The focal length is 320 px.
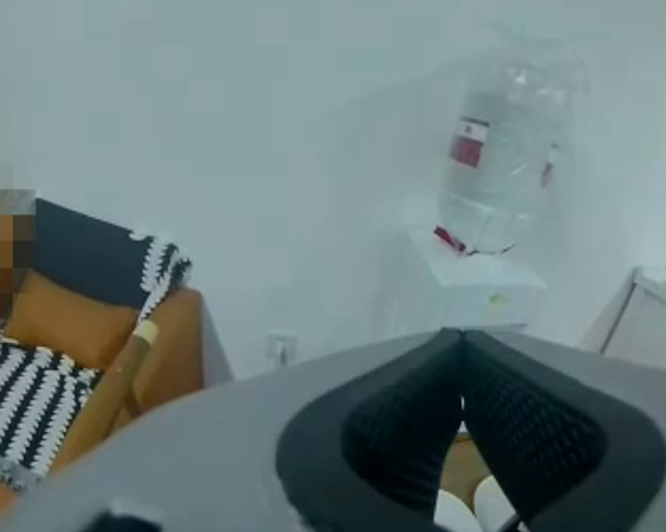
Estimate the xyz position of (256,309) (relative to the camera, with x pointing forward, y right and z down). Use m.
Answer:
(1.011, -0.222, 0.128)

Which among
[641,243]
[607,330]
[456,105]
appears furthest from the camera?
[607,330]

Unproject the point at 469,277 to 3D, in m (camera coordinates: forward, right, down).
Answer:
(0.633, 0.273, 0.033)

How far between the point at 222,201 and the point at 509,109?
731mm

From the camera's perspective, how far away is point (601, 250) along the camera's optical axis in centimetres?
91.6

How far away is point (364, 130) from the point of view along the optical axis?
761 millimetres

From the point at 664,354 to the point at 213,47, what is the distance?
1.795 meters

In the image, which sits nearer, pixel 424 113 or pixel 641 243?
pixel 424 113

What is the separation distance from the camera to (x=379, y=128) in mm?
757

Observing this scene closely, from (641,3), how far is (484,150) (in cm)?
91.1

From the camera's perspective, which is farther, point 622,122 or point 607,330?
point 607,330

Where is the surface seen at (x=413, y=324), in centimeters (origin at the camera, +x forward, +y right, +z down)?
(74.9, 17.9, 14.0)

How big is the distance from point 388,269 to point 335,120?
17.27 inches

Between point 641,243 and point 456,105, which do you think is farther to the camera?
point 641,243

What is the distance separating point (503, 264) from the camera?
0.687 meters

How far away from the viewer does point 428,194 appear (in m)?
0.831

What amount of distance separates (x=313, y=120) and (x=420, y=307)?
511 mm

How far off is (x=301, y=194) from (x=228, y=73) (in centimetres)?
34.6

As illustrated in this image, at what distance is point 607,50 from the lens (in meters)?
0.584

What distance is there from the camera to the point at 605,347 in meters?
1.147

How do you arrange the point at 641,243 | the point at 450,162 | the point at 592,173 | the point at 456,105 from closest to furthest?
1. the point at 450,162
2. the point at 456,105
3. the point at 592,173
4. the point at 641,243

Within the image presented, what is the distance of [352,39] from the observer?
65.9 cm

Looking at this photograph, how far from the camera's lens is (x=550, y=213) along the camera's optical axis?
84.6 centimetres
